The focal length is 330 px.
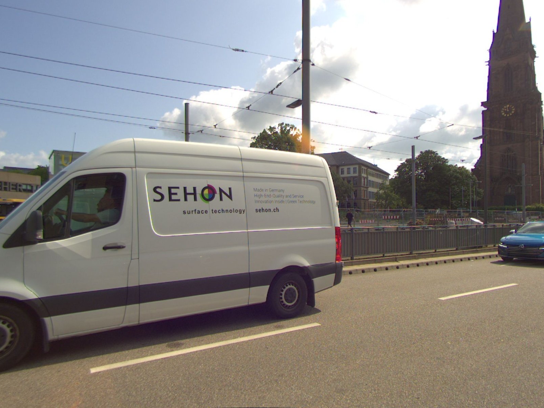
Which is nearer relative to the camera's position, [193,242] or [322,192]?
[193,242]

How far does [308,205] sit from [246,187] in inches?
47.2

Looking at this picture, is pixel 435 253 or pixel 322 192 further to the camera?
pixel 435 253

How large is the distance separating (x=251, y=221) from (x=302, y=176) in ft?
4.07

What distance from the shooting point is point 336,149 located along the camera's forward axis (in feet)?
33.7

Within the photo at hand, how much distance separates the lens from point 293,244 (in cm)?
525

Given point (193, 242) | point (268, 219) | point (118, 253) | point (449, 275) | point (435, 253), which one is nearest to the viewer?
point (118, 253)

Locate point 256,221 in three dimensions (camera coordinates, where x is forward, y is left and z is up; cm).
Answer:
(494, 23, -25)

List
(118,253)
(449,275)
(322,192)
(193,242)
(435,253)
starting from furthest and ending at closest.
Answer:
(435,253) → (449,275) → (322,192) → (193,242) → (118,253)

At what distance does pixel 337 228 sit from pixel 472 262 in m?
8.15

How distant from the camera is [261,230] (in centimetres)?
497

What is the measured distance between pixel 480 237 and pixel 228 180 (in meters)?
13.7

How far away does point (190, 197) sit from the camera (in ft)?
14.7

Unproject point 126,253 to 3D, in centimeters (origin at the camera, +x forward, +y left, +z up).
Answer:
(398, 176, -58)

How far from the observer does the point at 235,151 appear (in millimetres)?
4924

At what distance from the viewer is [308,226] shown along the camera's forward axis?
216 inches

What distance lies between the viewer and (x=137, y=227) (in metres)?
5.07

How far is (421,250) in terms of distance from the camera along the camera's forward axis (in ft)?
41.4

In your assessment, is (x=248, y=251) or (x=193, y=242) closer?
(x=193, y=242)

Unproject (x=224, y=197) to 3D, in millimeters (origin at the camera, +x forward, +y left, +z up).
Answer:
(5034, 727, 100)

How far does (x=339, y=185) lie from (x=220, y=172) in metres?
2.28

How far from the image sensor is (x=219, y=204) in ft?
16.4

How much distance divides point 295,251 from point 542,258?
11.9 meters
